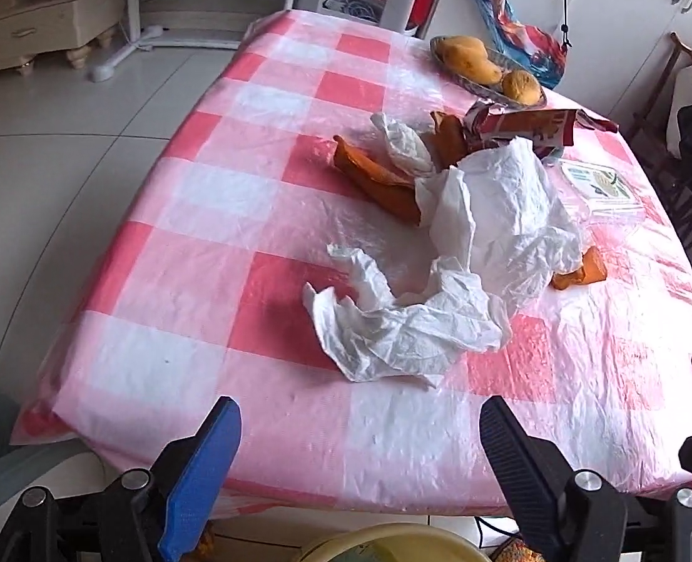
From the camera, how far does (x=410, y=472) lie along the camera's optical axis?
0.147 metres

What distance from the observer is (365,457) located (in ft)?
0.484

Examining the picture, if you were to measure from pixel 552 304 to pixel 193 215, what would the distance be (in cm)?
22.2

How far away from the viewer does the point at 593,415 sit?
18.1 centimetres

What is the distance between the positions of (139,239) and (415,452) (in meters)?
0.170

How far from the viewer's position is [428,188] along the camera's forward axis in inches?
8.18

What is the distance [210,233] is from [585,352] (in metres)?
0.232

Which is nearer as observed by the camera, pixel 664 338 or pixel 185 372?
pixel 185 372

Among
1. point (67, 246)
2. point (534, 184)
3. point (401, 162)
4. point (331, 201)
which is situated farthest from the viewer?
point (67, 246)

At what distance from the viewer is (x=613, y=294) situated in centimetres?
24.3

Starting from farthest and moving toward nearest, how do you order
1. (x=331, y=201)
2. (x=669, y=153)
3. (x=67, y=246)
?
(x=669, y=153) → (x=67, y=246) → (x=331, y=201)

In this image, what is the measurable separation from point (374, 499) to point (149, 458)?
0.094m

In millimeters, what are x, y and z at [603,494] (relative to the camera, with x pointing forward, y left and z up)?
(60, -56, -46)

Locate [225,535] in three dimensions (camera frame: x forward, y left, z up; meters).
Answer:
(0.448, 0.178, -0.363)

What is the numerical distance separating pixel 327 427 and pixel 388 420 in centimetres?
2.7

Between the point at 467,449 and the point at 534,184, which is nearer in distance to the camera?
the point at 467,449

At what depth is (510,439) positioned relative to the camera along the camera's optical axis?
89 mm

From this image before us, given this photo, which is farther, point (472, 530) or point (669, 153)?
point (669, 153)

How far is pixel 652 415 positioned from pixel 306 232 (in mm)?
257

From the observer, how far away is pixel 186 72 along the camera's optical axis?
3.503 ft

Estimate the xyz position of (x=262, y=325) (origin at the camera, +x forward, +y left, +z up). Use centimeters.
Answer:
(17.2, 3.8, -2.0)

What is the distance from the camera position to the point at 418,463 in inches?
5.90

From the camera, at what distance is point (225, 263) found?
7.30 inches
